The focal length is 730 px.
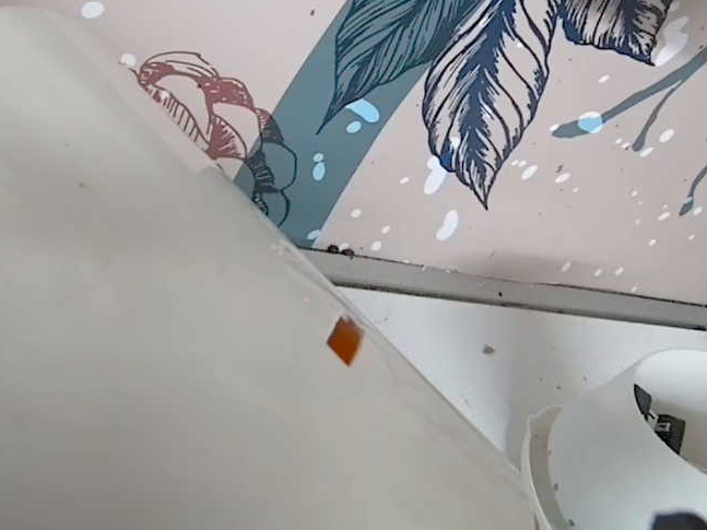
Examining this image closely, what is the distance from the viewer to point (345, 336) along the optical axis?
6.52 inches

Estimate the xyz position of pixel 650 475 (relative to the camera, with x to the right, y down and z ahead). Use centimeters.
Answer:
(16.8, 10.8, 46.2)

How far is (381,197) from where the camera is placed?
0.56 meters

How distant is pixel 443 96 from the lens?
0.49m

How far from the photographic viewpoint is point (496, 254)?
65.7cm

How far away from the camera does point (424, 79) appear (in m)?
0.47

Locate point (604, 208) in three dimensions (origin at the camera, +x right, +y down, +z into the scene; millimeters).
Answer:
(222, -52, 677)

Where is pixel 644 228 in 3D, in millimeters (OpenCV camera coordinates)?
(274, -38, 727)

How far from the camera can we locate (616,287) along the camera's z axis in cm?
78.5

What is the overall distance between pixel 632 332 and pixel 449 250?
21.4 cm

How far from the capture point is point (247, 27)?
15.41 inches

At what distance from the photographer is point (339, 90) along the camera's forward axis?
1.496ft

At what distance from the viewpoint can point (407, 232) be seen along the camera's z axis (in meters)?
0.59
